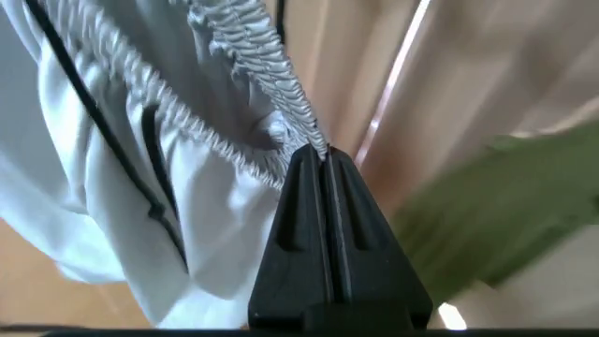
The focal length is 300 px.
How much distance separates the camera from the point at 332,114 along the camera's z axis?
0.91 m

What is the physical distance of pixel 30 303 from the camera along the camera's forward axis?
0.98m

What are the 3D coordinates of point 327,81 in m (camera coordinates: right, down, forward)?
(0.080, -0.246, 0.846)

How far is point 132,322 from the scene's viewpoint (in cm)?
99.1

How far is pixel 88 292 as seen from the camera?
3.347 feet

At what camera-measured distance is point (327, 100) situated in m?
0.89

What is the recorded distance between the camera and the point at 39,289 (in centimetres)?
101.0

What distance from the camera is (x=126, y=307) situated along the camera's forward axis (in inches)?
39.70

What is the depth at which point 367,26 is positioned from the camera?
2.168 ft

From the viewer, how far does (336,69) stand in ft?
2.61
